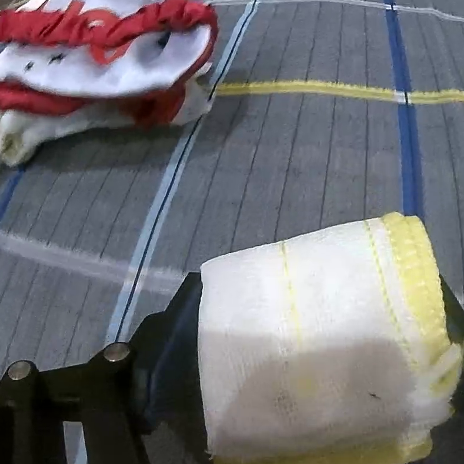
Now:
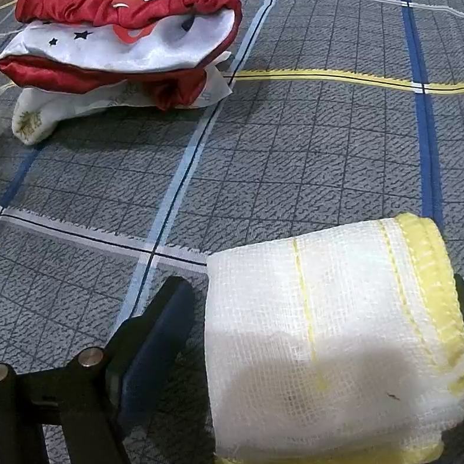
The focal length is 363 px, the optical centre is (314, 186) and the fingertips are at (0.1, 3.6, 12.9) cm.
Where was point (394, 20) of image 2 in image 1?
[377, 25]
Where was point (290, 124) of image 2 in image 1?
[270, 141]
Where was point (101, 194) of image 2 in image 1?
[85, 216]
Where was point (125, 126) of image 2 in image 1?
[107, 146]
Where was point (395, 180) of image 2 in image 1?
[376, 198]
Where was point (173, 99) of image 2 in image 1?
[152, 117]
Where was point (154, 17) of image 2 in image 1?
[129, 36]
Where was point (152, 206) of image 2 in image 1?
[134, 228]
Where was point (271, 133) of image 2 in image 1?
[251, 152]
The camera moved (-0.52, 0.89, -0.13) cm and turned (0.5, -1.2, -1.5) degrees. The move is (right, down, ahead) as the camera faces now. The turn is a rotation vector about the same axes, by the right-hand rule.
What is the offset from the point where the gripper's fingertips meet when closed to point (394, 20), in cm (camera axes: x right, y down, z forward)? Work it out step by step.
Same point in image 1: (377, 25)
Lens distortion: too large to triangulate
Depth by eye ≈ 23.3 cm
Right of the camera ≈ 5.6 cm
Down from the camera ≈ -11.7 cm
Offset = (right, down, depth) - fingertips = (5.6, -11.7, 23.3) - (0.1, 3.6, 12.9) = (5.5, -15.3, 10.4) cm
Between the fingers? no
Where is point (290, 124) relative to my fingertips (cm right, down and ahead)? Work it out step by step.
Same point in image 1: (270, 141)
Lens distortion: small
With the camera's turn undone = (270, 141) rotated by (-0.5, 1.2, 1.5) degrees = (279, 143)
Disparity in y = 143 - 124 = 19 px
Pixels from centre = 143 - 186 = -43 px
Depth = (focal length * move down - pixels from centre * move ahead) / disparity = (363 * 0.89 - (-43) * (-0.13)) / 19 = (323.07 - 5.59) / 19 = 317.48 / 19 = 16.7 cm
Right of the camera = (x - centre x) * depth / focal length = (290 - 314) * 16.7 / 363 = -1.1 cm
Down from the camera = (y - centre y) * depth / focal length = (124 - 186) * 16.7 / 363 = -2.9 cm
Offset = (right, down, depth) - fingertips = (-1.1, -2.9, 16.7) - (0.1, 3.6, 12.9) = (-1.2, -6.5, 3.8) cm
Between the fingers? no
